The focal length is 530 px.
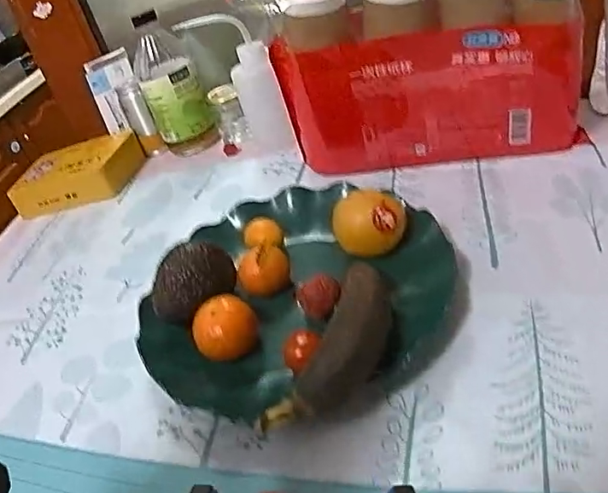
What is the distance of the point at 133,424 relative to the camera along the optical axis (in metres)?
0.344

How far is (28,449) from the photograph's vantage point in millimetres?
347

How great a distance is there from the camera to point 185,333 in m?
0.391

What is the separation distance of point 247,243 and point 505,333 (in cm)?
22.0

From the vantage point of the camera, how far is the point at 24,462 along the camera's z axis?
1.109 ft

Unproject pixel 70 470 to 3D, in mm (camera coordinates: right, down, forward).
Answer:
(-170, 154, 323)

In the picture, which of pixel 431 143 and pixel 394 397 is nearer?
pixel 394 397

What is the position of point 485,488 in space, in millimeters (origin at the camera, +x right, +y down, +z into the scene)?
(101, 128, 250)

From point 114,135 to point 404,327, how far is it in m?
0.526

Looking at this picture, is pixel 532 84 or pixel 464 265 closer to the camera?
pixel 464 265

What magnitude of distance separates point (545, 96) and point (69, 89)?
671 millimetres

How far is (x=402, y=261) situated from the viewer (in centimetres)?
39.7

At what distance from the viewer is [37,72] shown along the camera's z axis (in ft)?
5.540

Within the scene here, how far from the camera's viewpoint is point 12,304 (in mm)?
515

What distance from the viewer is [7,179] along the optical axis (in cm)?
149.8

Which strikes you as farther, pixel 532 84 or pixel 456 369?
pixel 532 84

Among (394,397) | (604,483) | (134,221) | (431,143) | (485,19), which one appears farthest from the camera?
(134,221)

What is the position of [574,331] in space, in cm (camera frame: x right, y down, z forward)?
(18.4, 5.0, 31.8)

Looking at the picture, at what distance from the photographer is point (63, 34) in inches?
26.93

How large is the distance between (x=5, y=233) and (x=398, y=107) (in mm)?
561

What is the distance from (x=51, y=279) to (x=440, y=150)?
1.407 ft

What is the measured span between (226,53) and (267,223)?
0.301 m

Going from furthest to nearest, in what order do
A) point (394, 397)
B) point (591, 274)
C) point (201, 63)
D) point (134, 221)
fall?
point (201, 63)
point (134, 221)
point (591, 274)
point (394, 397)
